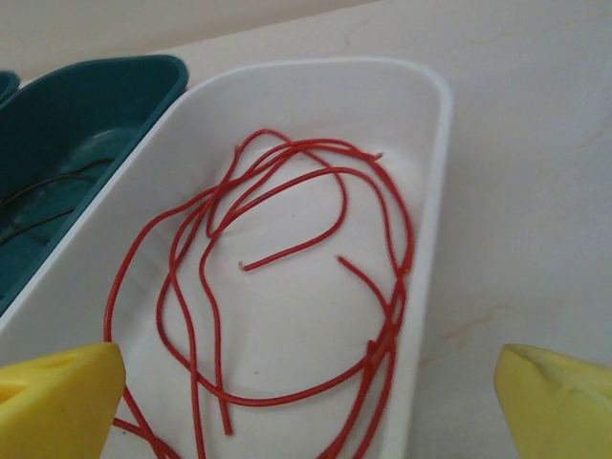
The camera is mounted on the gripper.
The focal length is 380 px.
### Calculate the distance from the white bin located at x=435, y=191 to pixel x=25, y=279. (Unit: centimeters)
~17.9 centimetres

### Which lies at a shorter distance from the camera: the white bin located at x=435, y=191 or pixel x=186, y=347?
The white bin located at x=435, y=191

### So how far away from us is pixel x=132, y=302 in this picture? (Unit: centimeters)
~20.9 centimetres

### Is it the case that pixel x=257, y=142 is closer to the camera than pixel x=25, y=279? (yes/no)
No

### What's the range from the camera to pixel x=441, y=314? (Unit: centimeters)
~17.8 centimetres

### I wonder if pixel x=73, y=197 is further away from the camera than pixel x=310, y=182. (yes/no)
Yes

